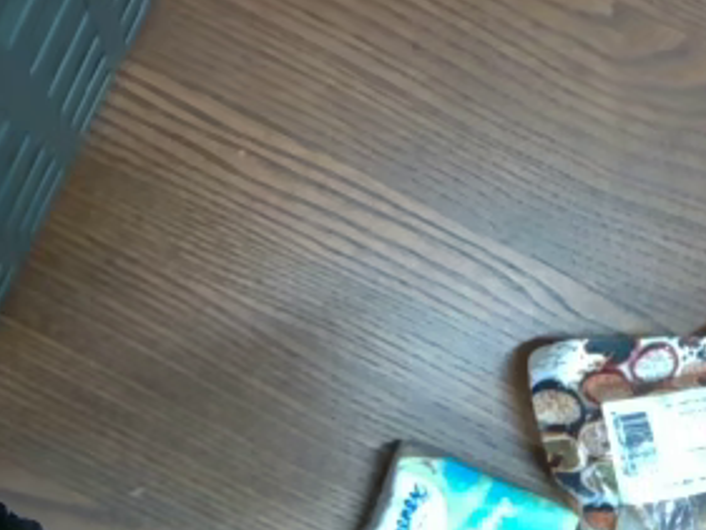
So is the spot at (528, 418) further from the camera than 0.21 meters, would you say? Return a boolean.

True

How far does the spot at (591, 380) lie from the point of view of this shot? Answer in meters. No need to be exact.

0.32 meters

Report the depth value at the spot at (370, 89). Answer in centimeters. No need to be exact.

34 centimeters

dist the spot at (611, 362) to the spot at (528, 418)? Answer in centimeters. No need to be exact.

4 centimeters

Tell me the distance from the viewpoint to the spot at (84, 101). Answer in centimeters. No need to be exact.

30 centimeters

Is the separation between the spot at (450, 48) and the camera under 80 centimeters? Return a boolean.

True

